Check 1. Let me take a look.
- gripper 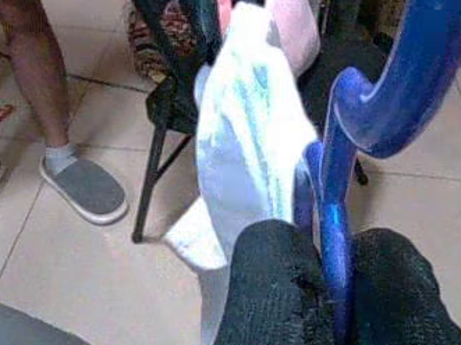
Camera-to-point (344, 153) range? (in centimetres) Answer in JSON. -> {"answer_cm": 8.3}
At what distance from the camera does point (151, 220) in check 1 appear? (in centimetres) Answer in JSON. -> {"answer_cm": 124.8}
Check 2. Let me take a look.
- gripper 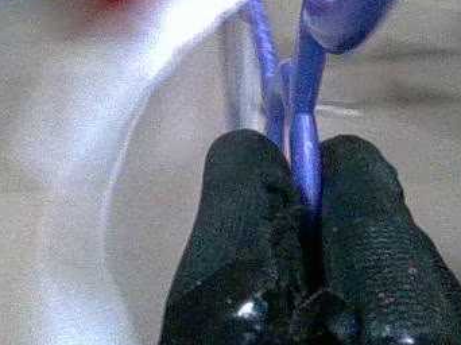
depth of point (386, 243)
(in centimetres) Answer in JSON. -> {"answer_cm": 6.3}
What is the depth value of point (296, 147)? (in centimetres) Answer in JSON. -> {"answer_cm": 8.5}
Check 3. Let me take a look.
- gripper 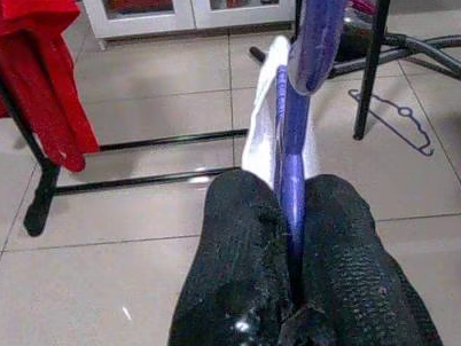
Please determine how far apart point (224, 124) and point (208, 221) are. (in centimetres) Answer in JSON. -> {"answer_cm": 119.6}
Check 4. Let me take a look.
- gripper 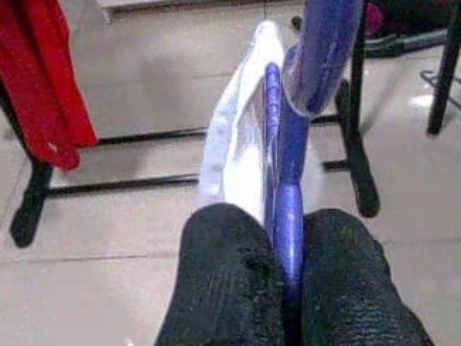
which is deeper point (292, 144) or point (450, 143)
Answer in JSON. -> {"answer": "point (450, 143)"}
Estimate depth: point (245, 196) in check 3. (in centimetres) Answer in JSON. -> {"answer_cm": 7.9}
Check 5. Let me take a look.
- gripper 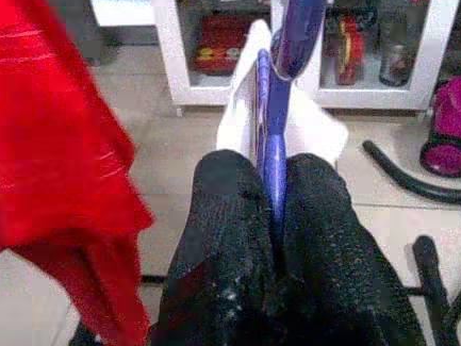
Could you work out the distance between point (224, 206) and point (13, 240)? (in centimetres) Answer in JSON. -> {"answer_cm": 30.5}
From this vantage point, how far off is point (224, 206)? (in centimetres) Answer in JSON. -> {"answer_cm": 7.0}
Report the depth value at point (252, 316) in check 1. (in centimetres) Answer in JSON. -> {"answer_cm": 6.8}
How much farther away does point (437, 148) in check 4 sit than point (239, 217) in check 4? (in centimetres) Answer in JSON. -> {"answer_cm": 101.8}
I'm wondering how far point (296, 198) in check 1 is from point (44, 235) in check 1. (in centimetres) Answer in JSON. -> {"answer_cm": 116.8}
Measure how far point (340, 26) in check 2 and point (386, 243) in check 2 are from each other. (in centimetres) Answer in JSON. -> {"answer_cm": 2.7}
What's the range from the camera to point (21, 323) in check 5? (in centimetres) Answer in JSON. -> {"answer_cm": 86.3}
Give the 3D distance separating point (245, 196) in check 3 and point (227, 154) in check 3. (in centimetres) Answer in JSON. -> {"answer_cm": 111.7}
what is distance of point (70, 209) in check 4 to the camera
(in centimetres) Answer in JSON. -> {"answer_cm": 110.7}
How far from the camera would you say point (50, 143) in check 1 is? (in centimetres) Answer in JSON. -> {"answer_cm": 128.2}
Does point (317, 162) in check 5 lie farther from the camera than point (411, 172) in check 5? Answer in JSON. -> {"answer": false}
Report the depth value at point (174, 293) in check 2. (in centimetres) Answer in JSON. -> {"answer_cm": 6.5}
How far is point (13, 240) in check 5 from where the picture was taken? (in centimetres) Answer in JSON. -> {"answer_cm": 32.5}
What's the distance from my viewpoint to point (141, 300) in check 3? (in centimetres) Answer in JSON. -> {"answer_cm": 95.3}
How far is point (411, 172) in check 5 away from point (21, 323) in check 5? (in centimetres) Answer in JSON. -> {"answer_cm": 89.8}
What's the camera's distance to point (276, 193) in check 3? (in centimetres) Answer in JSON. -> {"answer_cm": 8.7}
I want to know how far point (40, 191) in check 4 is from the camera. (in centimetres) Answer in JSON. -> {"answer_cm": 112.2}
